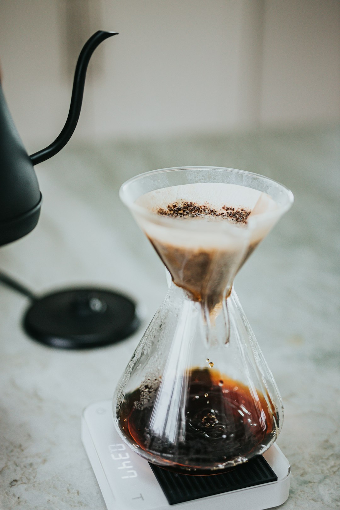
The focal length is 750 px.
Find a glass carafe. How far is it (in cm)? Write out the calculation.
Position in the image: (200, 323)
Edge pixels: (195, 473), (207, 167)
Apparent size = √((207 − 195)² + (473 − 167)²) = 306 px
True size ≈ 23.9 cm
Distance = focal length × true size / apparent size = 750 × 23.9 / 306 = 58.6 cm
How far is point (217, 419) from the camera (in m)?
0.583
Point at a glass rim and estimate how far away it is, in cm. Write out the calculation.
Position in the image: (184, 221)
Edge pixels: (121, 199), (291, 191)
Apparent size = √((291 − 121)² + (199 − 191)²) = 170 px
True size ≈ 12.1 cm
Distance = focal length × true size / apparent size = 750 × 12.1 / 170 = 53.4 cm
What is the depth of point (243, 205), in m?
0.583
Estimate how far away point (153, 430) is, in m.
0.578
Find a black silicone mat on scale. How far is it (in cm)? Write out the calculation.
Position in the image: (213, 482)
Edge pixels: (161, 487), (274, 473)
Apparent size = √((274 − 161)² + (487 − 473)²) = 114 px
True size ≈ 8.7 cm
Distance = focal length × true size / apparent size = 750 × 8.7 / 114 = 57.2 cm
